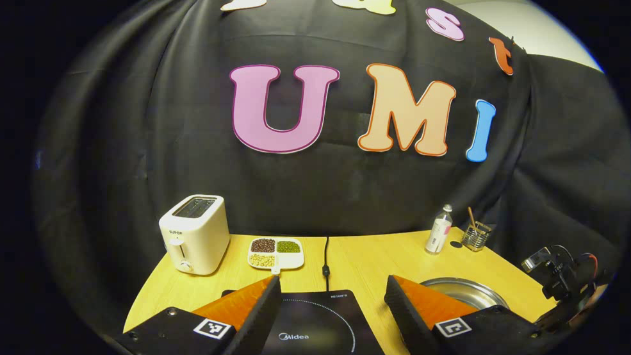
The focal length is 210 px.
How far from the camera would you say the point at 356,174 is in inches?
23.88

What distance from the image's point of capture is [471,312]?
0.204 ft

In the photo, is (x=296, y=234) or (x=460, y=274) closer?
(x=460, y=274)

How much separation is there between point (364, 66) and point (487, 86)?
1.862ft

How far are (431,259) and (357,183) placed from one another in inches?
14.52

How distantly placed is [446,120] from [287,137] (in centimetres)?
52.1

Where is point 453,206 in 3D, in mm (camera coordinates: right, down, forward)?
(557, 127, 689)

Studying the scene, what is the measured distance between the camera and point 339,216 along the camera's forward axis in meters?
0.65

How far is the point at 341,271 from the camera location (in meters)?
0.47

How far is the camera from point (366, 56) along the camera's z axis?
0.49 m

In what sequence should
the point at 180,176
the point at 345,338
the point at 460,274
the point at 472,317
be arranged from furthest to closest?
1. the point at 180,176
2. the point at 460,274
3. the point at 345,338
4. the point at 472,317

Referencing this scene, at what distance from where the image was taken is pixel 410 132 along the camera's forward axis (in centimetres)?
56.2

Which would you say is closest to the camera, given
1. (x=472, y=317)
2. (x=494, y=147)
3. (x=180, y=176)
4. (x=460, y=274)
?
(x=472, y=317)

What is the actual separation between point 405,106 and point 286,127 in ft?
1.16

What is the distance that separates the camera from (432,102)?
538 millimetres

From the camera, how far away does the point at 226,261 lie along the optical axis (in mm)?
466

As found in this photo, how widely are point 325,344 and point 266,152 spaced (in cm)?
52.9

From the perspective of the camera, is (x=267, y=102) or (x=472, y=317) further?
(x=267, y=102)

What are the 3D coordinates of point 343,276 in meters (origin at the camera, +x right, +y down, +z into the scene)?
(0.066, 0.279, 0.452)

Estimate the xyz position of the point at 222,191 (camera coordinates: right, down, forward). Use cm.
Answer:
(-28.4, 4.3, 57.9)

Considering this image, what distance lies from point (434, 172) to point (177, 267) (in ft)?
2.74

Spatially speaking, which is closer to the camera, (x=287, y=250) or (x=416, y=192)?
(x=287, y=250)

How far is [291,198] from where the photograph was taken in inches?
24.02
